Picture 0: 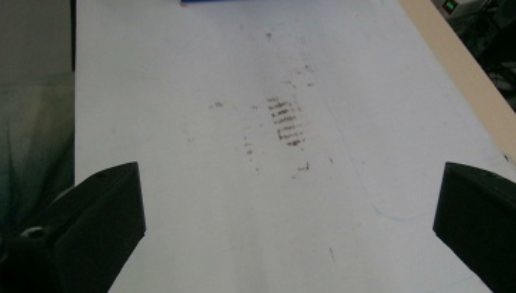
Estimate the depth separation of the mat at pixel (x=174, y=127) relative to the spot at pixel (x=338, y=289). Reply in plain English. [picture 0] Roughly 0.068 m farther from the camera.
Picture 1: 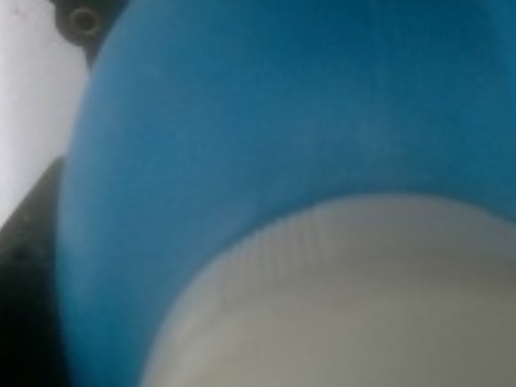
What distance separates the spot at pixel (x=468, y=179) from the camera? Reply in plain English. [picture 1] The depth is 0.079 m.
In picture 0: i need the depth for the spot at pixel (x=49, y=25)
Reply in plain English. Depth: 1.297 m.
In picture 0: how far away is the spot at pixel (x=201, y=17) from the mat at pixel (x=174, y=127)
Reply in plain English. About 0.192 m, straight-line.
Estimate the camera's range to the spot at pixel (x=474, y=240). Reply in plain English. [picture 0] I'd say 0.081 m.
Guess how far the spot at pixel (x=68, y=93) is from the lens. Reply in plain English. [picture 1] The spot at pixel (x=68, y=93) sits about 0.256 m away.
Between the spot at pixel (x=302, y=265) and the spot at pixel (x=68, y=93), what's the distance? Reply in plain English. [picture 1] 0.208 m
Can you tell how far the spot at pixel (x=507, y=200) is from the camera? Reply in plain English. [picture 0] Close to 0.071 m.
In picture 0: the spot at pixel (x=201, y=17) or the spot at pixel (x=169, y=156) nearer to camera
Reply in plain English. I'd say the spot at pixel (x=169, y=156).
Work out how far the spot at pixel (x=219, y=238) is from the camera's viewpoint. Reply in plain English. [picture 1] I'd estimate 0.080 m.
